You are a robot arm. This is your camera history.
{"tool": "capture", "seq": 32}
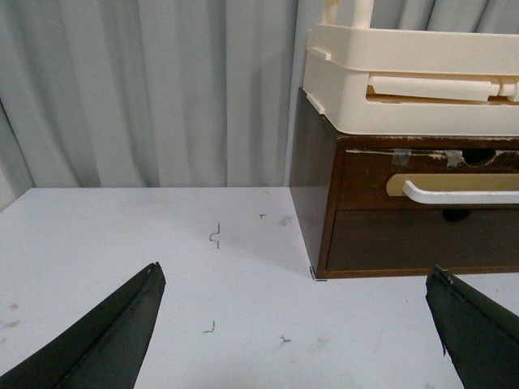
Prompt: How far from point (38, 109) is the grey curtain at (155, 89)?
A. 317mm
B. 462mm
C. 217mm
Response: C.

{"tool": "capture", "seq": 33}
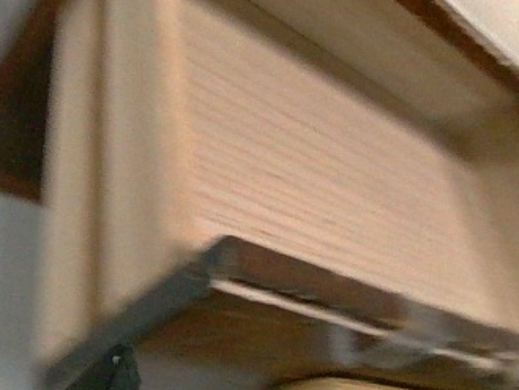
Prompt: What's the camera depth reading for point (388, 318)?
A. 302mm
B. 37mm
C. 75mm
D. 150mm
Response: D.

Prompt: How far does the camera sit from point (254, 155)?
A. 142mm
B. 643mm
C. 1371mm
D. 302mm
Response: D.

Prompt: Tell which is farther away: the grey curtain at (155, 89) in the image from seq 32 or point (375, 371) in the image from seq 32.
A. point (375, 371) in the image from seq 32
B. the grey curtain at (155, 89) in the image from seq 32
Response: B.

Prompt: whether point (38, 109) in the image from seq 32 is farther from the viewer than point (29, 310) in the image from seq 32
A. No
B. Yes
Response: B.

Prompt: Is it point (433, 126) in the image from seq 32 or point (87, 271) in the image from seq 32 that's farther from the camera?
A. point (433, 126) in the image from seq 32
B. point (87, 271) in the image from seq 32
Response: B.

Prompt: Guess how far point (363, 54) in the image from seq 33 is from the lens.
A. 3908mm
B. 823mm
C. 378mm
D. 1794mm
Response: C.

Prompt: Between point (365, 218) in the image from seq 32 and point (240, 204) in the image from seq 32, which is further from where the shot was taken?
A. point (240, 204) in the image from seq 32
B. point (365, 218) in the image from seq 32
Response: A.

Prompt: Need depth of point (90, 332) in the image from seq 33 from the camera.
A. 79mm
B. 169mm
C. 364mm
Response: B.

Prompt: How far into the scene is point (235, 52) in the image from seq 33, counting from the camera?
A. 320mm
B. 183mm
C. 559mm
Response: A.

